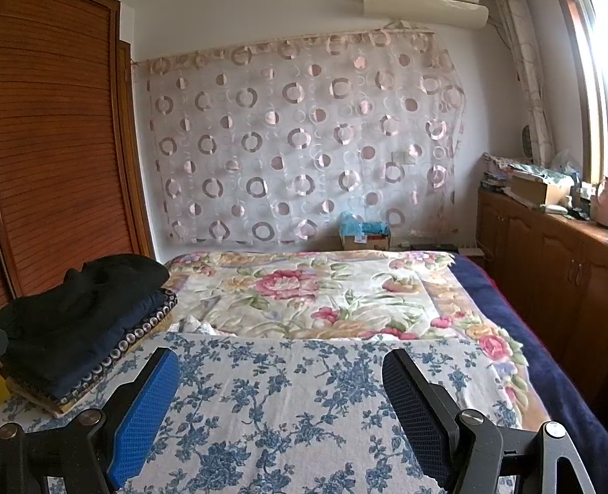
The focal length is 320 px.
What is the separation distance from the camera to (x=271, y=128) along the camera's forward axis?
1970 mm

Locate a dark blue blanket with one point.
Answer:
(556, 372)

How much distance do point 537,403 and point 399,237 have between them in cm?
161.8

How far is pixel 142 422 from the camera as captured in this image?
7.8 cm

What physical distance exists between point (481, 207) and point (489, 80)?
93.6cm

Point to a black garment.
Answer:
(93, 290)

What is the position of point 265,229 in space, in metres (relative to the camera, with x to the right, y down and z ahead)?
(-0.266, -0.122, 2.190)

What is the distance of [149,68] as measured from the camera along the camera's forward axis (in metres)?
1.84

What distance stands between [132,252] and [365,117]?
5.193ft

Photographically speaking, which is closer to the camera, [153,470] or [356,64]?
[153,470]

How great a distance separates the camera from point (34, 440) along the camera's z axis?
0.05 metres

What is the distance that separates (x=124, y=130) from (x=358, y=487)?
4.709 feet

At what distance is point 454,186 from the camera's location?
6.591ft

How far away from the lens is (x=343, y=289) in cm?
122.5

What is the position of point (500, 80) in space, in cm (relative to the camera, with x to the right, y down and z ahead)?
(142.6, -121.5, 174.3)

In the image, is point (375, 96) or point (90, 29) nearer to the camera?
point (90, 29)

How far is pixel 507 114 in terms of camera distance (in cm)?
181.6

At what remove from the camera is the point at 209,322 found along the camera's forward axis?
1027 mm

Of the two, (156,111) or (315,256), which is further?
(156,111)
